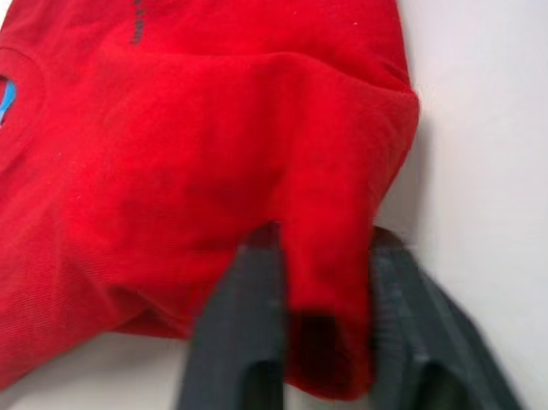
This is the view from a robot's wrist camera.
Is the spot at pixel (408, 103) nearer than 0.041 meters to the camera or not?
no
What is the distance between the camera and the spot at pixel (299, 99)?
The spot at pixel (299, 99) appears at a camera distance of 0.098 meters.
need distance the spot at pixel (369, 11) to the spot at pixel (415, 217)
A straight line from the spot at pixel (369, 11) to the spot at pixel (415, 217) would be 0.065 meters long.
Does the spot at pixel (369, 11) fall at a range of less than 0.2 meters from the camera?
yes
